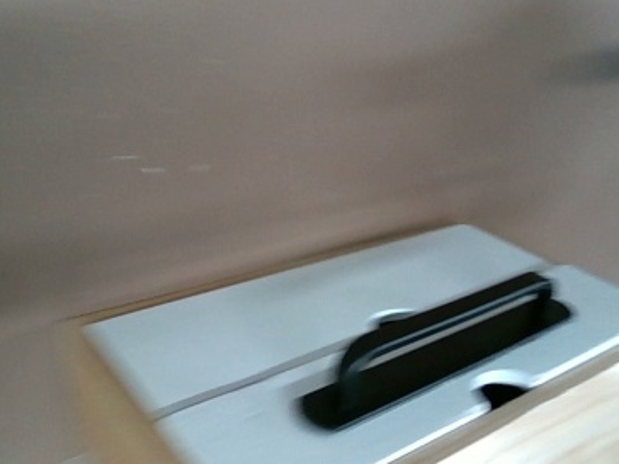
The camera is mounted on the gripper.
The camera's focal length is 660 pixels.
Input: what's the real distance the point at (558, 434) to the point at (575, 458)
[1] 0.043 m [2] 0.087 m
Output: [1] 0.043 m
Input: i need the depth for the point at (201, 85)
[1] 0.397 m [2] 2.490 m [3] 1.350 m [4] 0.732 m
Output: [1] 0.397 m
Input: Depth-wise, the point at (558, 434) or the point at (451, 143): which comes first?
[1] the point at (451, 143) [2] the point at (558, 434)
Output: [2] the point at (558, 434)
Input: Depth ordering question: the point at (199, 461) in front of the point at (82, 337) relative to the camera?
[1] No [2] Yes
Output: [2] Yes
